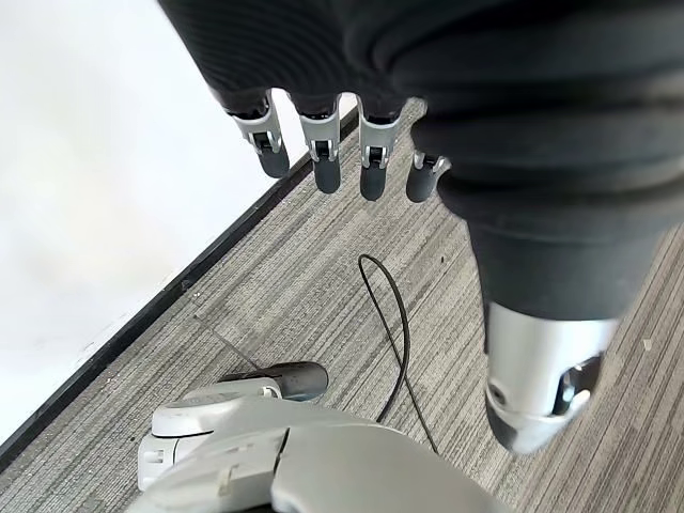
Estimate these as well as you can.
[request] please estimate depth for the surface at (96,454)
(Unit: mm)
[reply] around 475 mm
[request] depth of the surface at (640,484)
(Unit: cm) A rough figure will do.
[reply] around 65 cm
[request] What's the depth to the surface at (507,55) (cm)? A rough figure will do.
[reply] around 4 cm
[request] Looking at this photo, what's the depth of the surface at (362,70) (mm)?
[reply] around 64 mm
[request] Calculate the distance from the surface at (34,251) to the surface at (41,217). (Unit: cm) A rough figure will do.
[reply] around 4 cm
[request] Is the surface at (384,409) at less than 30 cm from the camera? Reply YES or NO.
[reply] NO
